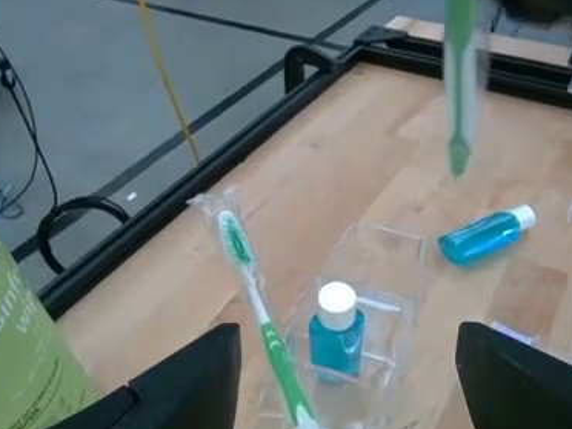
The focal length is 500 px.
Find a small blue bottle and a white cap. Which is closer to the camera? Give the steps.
Small blue bottle: at (475, 240), depth: about 42.9 cm
White cap: at (335, 295), depth: about 31.1 cm
Comparison: 31.1 < 42.9
Answer: white cap
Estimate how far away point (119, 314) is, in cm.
41.1
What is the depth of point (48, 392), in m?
0.281
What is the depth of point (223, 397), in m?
0.091
